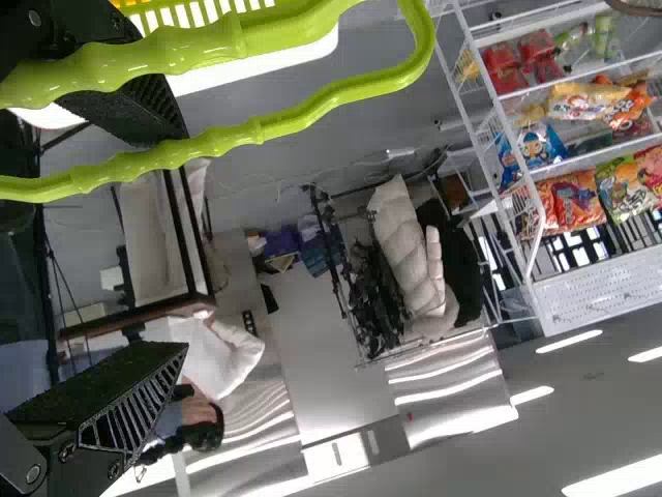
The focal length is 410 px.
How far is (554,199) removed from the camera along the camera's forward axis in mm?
1472

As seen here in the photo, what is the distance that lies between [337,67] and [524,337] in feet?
24.72

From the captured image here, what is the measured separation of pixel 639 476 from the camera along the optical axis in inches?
101.36

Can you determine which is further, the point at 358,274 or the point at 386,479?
the point at 386,479

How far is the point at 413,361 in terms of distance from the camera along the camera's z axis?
361.2 centimetres

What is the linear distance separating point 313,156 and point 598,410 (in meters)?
3.86

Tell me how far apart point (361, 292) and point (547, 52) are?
2105mm

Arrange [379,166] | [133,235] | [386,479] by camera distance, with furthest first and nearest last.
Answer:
[386,479] → [379,166] → [133,235]

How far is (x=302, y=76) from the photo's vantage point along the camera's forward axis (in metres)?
2.07

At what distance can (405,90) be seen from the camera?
241.9 cm

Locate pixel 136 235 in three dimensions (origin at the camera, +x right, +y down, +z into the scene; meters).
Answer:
(-1.050, -0.049, 2.189)

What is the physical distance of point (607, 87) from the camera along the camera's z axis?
1358mm

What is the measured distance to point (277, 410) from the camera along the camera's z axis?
3.57 m

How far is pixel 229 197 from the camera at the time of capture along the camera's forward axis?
3122 millimetres

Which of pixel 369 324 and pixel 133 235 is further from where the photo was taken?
pixel 369 324

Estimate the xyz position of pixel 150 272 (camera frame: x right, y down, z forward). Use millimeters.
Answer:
(-930, 146, 2098)

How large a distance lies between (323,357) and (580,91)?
13.147 ft

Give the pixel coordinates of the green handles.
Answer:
(222,143)
